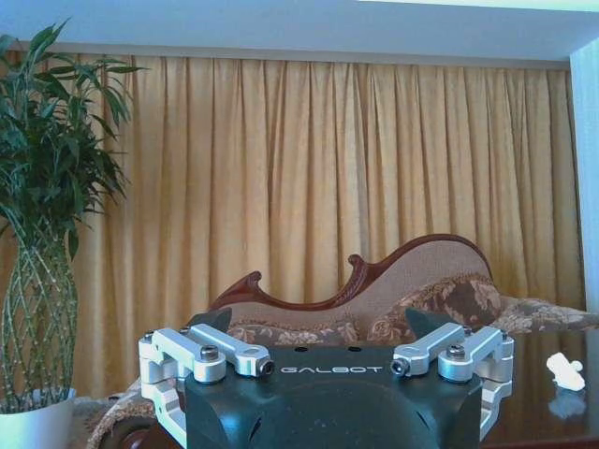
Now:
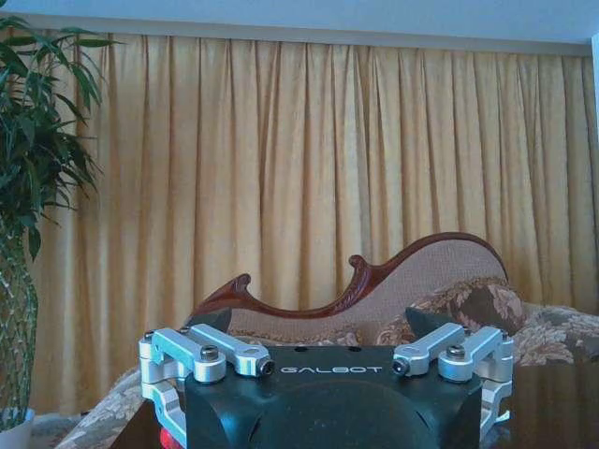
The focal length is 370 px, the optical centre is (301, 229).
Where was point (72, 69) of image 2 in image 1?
[104, 92]
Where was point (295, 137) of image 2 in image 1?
[300, 148]
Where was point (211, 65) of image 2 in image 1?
[224, 83]
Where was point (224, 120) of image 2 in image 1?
[235, 132]
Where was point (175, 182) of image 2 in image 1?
[192, 189]
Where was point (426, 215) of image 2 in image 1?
[420, 218]
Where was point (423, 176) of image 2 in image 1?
[417, 182]
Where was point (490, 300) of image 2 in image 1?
[472, 294]
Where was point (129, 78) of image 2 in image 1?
[150, 95]
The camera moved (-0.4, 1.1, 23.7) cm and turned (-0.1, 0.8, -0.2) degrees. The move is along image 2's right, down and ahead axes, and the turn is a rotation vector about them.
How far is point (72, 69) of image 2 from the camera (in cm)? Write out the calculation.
Match in image 1: (104, 92)
Lens distortion: small
Corrected for the turn = (104, 92) rotated by (0.1, -0.8, 0.2) degrees = (98, 90)
Parallax in x = 98 − 72 = 26 px
Pixels from centre = 98 − 301 = -203 px
Depth = (focal length × move right − pixels from centre × move ahead) ÷ parallax = (370 × (-0.4) − (-203) × 23.7) ÷ 26 = (-148 − (-4811.1)) ÷ 26 = 4663.1 ÷ 26 = 179.4 cm
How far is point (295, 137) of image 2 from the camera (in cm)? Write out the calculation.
Match in image 1: (300, 148)
Lens distortion: small
Corrected for the turn = (300, 148) rotated by (0.1, -0.8, 0.2) degrees = (295, 147)
Parallax in y = 147 − 137 = 10 px
Pixels from centre = 147 − 229 = -82 px
Depth = (focal length × move down − pixels from centre × move ahead) ÷ parallax = (370 × 1.1 − (-82) × 23.7) ÷ 10 = (407 − (-1943.4)) ÷ 10 = 2350.4 ÷ 10 = 235.0 cm
